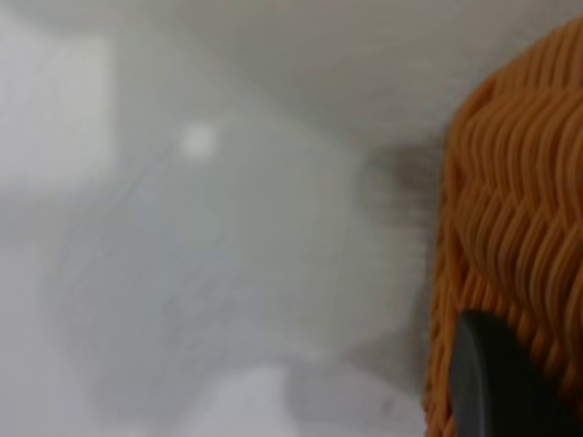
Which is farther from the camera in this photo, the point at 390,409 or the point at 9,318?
the point at 390,409

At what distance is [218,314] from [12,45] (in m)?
0.096

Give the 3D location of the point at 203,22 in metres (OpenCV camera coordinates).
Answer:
(-0.026, -0.056, 0.154)

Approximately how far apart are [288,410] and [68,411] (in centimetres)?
7.2

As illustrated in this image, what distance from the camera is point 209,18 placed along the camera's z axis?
6.07 inches

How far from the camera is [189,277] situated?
0.572 feet

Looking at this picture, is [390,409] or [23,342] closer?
[23,342]

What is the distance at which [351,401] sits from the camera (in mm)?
206

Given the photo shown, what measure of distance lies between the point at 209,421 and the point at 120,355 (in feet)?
0.131

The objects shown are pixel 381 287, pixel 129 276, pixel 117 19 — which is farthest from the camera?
pixel 381 287

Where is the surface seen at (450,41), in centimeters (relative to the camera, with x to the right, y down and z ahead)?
(4.8, -5.8, 17.7)

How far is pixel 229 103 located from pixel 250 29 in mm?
21

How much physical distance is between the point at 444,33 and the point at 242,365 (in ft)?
0.414

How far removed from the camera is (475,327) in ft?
0.384

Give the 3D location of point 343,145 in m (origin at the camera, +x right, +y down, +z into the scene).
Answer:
(0.015, -0.026, 0.177)

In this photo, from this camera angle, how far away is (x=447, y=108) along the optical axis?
18.3 centimetres

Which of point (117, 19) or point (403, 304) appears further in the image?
point (403, 304)

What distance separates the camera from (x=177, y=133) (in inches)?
6.33

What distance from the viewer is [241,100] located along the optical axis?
0.163 metres

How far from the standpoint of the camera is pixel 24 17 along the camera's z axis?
141 mm

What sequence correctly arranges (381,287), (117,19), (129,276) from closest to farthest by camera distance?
(117,19) → (129,276) → (381,287)

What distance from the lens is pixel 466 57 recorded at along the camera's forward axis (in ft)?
0.591

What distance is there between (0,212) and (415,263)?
131 mm
